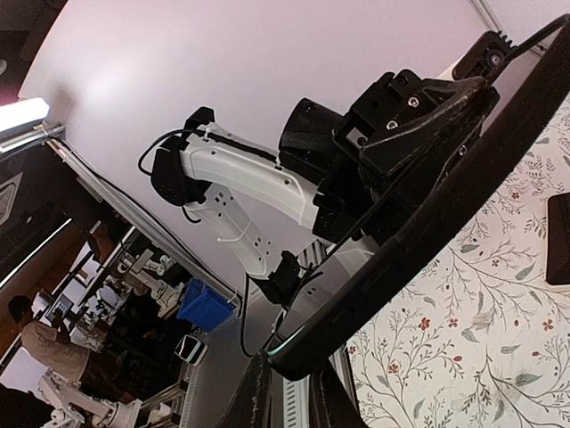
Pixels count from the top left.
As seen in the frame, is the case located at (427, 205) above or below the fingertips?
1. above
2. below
1. above
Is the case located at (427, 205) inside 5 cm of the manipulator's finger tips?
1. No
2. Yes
1. No
